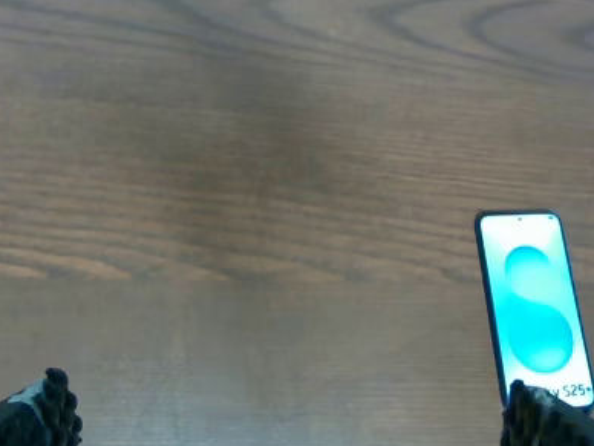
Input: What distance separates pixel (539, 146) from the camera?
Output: About 44.9 cm
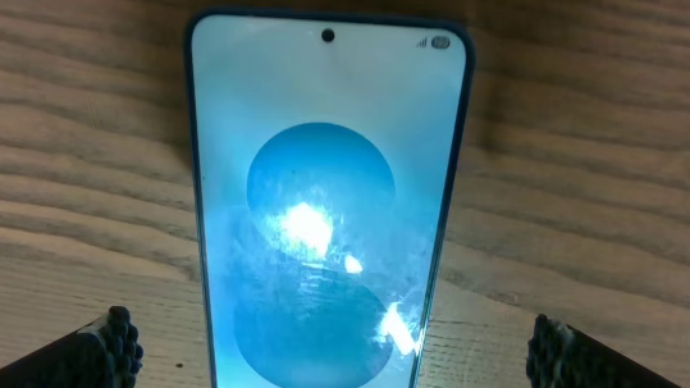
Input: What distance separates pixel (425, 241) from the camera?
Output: About 12.7 cm
